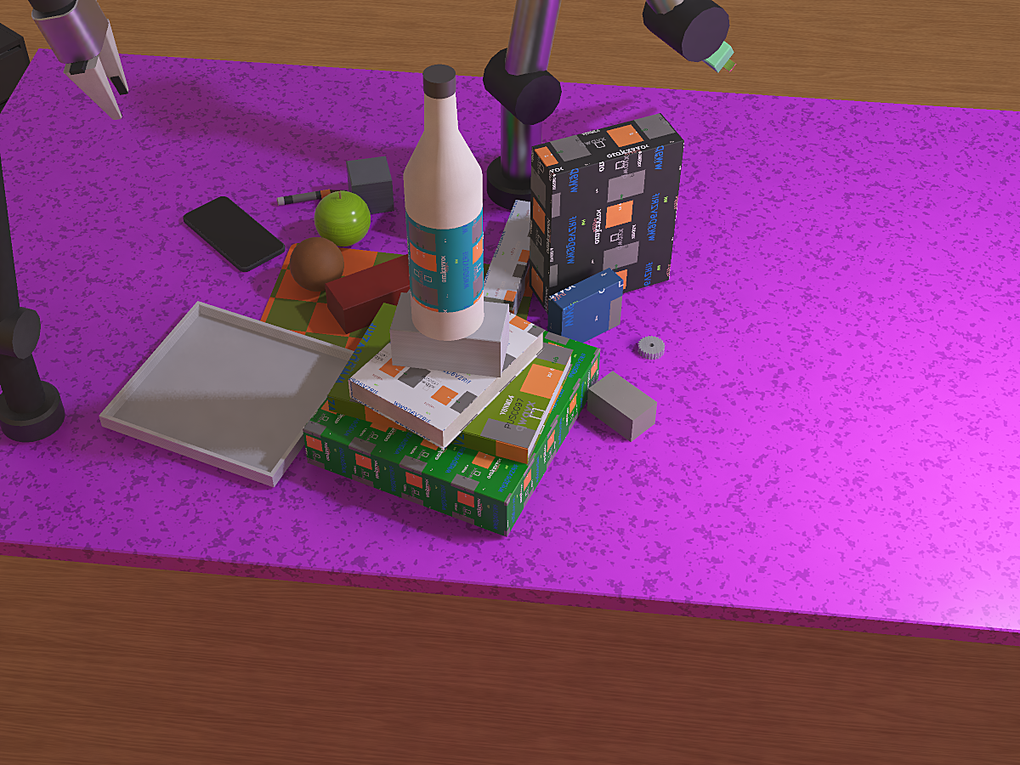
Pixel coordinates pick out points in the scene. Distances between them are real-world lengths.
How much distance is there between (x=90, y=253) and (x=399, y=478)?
581 mm

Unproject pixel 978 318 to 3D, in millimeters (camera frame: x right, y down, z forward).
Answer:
(572, -78, 1780)

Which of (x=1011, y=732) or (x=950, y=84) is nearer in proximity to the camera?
(x=1011, y=732)

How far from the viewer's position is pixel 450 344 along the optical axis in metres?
1.525

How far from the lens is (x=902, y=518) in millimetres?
1563

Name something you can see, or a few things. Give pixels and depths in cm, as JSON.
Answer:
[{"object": "box", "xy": [604, 206], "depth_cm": 168.7}]

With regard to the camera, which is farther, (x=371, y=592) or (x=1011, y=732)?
(x=371, y=592)

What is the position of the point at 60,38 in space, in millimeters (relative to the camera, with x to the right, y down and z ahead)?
(-485, -371, 1575)

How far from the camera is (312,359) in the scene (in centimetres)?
171.8

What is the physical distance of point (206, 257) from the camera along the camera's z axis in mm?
1852

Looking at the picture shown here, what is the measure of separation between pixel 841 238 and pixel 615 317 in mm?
345

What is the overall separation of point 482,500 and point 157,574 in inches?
44.24

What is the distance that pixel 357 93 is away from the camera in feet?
6.895

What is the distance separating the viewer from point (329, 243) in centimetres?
177.4

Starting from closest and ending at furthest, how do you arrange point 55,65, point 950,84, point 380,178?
point 380,178 < point 55,65 < point 950,84

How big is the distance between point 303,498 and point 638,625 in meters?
0.964

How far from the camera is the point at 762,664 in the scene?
2.344m

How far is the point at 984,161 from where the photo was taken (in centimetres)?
199.7
